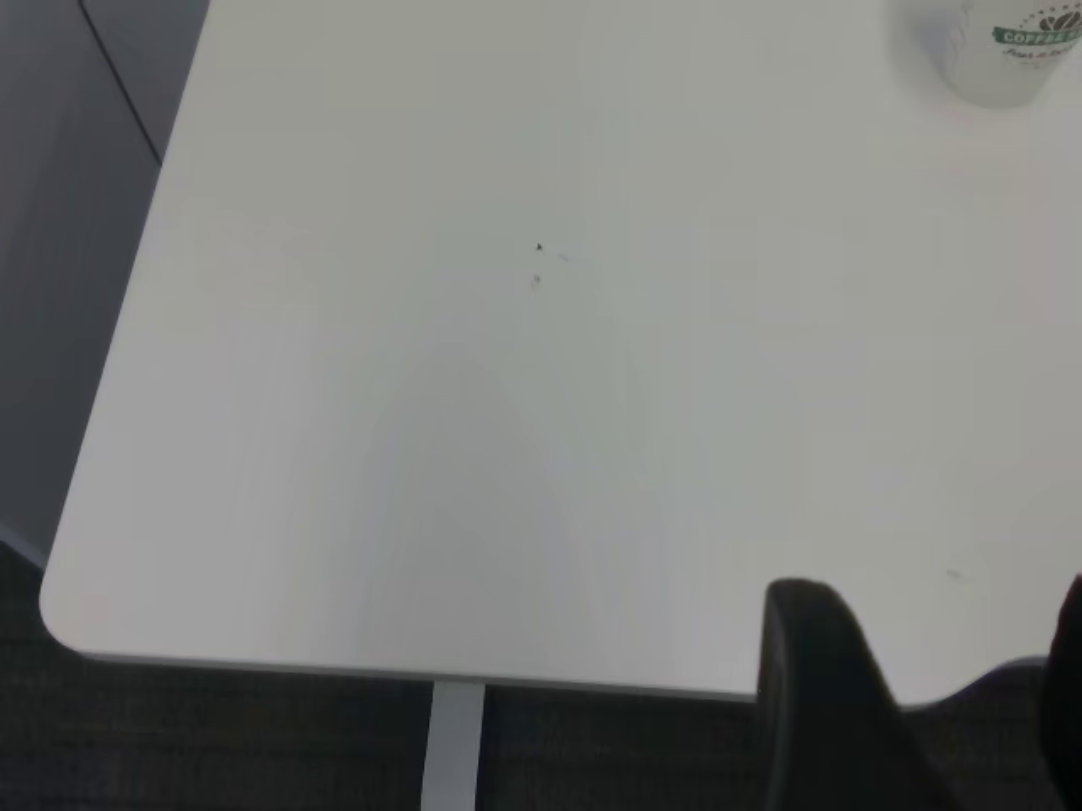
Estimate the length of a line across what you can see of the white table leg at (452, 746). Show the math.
True span ≈ 5.7 cm
Edge pixels: (428, 744), (478, 750)
Span in the image = √((478 - 428)² + (750 - 744)²) = 50 px
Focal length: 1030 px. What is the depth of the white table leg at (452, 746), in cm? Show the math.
Distance = focal length × true span / span in the image = 1030 × 5.7 / 50 = 117.4 cm
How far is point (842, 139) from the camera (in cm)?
59.2
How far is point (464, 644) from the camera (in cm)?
46.7
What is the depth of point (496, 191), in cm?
57.9
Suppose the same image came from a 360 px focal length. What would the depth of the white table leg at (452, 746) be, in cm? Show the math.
Distance = focal length × true span / span in the image = 360 × 5.7 / 50 = 41.0 cm
